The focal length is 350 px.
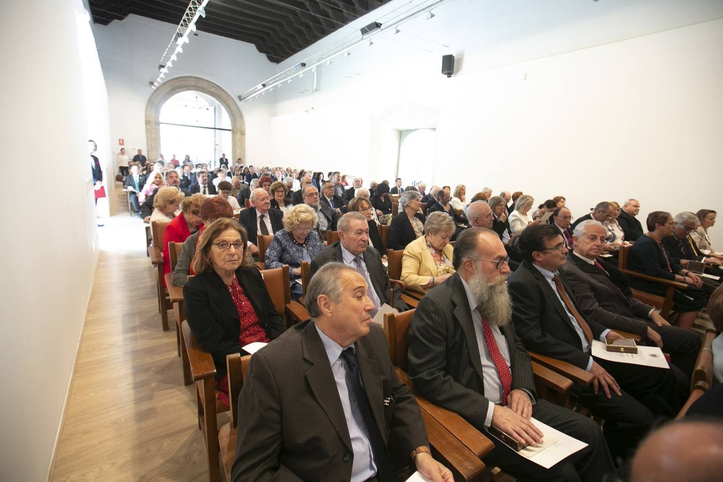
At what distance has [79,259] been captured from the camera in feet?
11.4

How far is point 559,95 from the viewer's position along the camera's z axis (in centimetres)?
752

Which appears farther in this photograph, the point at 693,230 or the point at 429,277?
the point at 693,230

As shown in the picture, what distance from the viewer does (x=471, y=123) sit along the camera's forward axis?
9.32 m

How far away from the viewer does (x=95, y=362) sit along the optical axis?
2.89 metres

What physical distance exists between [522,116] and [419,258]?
6.75 metres

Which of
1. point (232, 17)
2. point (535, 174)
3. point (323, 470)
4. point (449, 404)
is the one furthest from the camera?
point (232, 17)

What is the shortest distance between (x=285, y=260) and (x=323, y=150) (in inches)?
510

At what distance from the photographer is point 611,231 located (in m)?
5.38

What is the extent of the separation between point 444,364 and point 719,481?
1440mm

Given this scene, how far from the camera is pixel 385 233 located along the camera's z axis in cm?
497

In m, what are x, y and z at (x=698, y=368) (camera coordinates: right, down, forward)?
(1.63, 0.61, 1.69)

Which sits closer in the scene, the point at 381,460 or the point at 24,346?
the point at 381,460

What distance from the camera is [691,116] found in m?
5.93

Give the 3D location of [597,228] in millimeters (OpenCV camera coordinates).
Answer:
(1841, -94, 2736)

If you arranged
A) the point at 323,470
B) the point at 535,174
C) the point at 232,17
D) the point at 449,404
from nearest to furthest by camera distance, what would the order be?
the point at 323,470, the point at 449,404, the point at 535,174, the point at 232,17

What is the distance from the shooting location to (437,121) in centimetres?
1039

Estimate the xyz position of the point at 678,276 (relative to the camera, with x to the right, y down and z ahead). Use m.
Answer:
(3.33, 0.37, 3.68)

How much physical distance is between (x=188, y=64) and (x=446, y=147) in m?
14.4

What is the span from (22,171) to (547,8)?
9.54 metres

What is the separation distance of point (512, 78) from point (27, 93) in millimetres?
8868

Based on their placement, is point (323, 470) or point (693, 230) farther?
point (693, 230)

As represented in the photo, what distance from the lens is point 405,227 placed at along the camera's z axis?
14.6 feet
